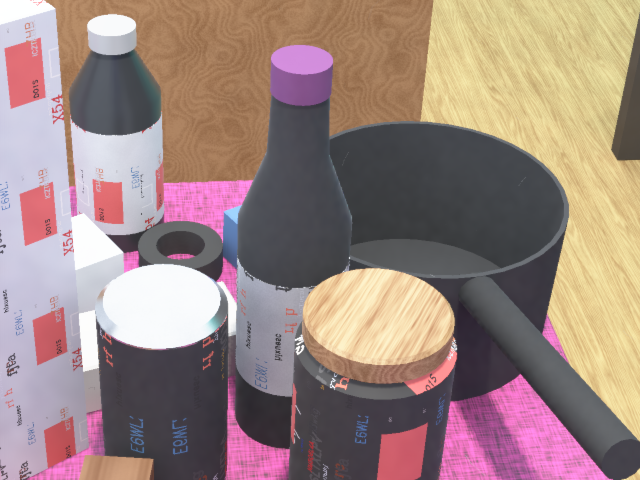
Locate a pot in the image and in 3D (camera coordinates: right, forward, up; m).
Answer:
(467, 227), at (0.100, 0.886, 0.008)

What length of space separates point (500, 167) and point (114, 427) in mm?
321

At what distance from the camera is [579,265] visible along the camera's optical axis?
2.31 m

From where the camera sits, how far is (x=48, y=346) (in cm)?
67.2

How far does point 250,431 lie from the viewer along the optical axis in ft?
2.43

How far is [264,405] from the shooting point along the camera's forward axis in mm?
723

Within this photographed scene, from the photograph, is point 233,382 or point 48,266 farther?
point 233,382

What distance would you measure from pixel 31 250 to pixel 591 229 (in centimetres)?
188.4

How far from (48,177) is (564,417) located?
268mm

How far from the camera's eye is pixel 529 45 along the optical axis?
9.844 ft

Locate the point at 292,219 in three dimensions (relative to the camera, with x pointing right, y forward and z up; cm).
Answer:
(-1.4, 65.4, 1.0)

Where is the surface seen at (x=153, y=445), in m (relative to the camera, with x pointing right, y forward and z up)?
(-0.084, 0.661, -0.104)

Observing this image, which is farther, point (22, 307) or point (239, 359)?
point (239, 359)

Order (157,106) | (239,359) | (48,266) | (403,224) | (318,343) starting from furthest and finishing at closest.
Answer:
(403,224), (157,106), (239,359), (48,266), (318,343)

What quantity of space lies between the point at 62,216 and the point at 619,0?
2.79 metres

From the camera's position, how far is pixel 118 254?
2.614ft

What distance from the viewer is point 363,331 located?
1.977ft

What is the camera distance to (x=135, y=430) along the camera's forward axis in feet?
2.16
